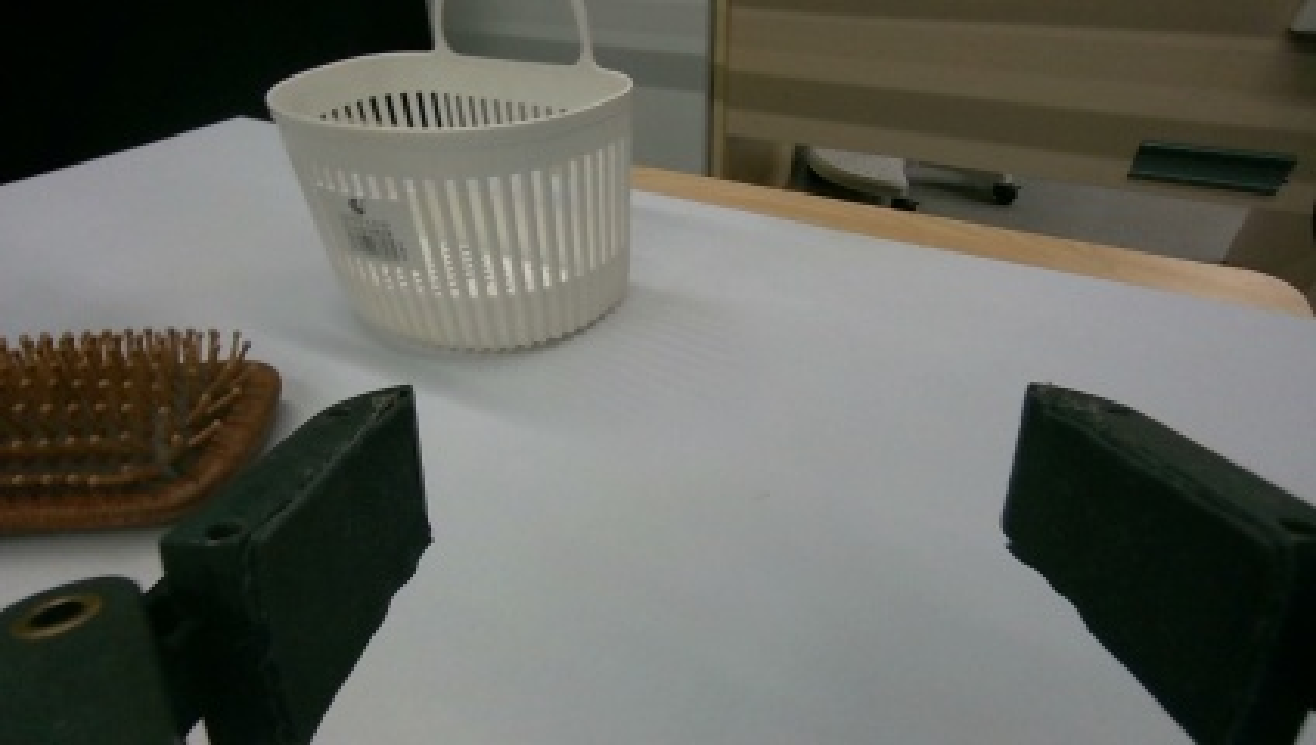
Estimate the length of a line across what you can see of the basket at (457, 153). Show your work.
Real span ≈ 13.9 cm
Edge pixels: (324, 238), (630, 116)
Span in pixels = √((630 − 324)² + (238 − 116)²) = 329 px
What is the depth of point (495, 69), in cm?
32.9
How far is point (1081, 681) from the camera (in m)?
0.173
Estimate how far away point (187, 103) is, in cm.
130.4
